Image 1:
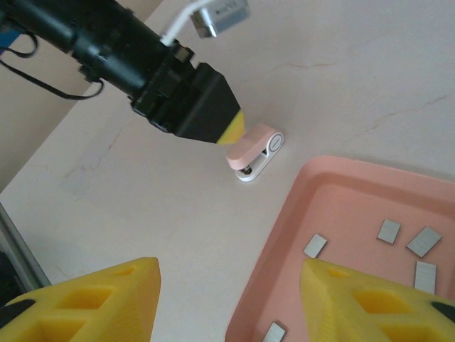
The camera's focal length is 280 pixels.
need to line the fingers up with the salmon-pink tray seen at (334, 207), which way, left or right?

Right.

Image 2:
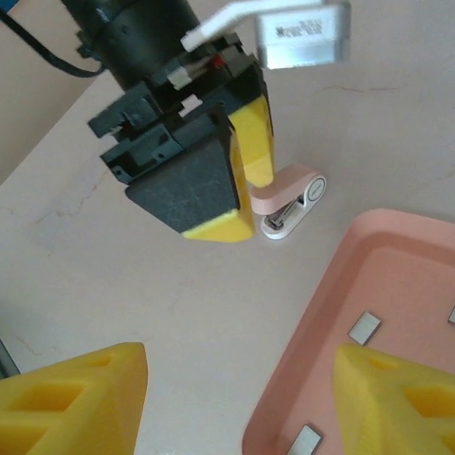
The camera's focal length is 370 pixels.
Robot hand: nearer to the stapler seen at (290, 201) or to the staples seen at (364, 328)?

The staples.

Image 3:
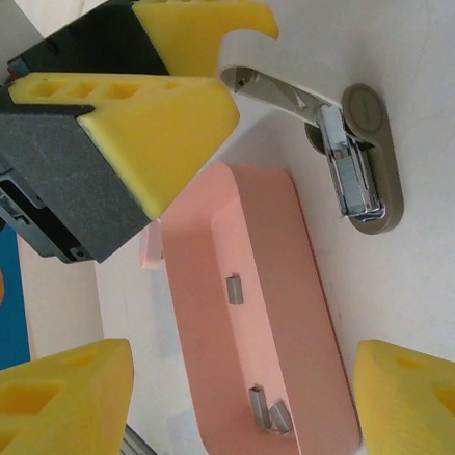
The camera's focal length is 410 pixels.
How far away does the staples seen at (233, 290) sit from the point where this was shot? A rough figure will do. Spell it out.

Three hundred five millimetres.

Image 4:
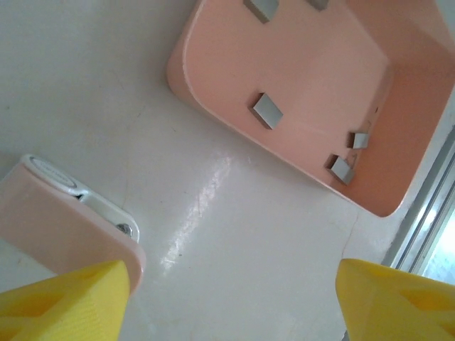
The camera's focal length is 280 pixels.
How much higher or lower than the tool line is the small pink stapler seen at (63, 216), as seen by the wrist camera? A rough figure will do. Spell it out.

Up: thirteen millimetres.

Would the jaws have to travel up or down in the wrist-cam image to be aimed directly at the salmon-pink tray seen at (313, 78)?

Up.

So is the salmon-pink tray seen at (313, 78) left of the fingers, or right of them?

Right.

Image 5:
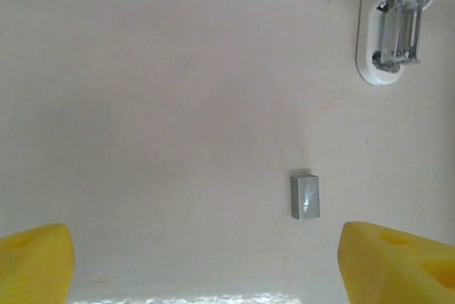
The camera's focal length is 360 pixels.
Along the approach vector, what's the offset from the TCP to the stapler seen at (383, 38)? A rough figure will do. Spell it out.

One hundred seventeen millimetres.

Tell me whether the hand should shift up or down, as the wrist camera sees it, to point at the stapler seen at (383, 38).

Up.

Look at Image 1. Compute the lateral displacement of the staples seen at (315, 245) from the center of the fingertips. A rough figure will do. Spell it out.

Right: seventy-six millimetres.

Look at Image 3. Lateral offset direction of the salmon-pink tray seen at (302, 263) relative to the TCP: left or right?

Right.

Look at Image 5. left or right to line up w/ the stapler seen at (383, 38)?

Right.

